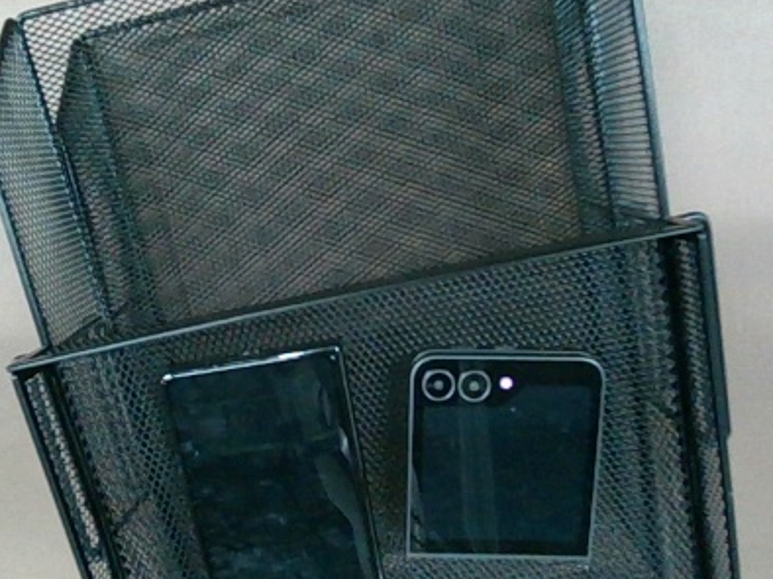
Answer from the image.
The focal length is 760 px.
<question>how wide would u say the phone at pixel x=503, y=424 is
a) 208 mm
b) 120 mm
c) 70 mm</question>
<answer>c</answer>
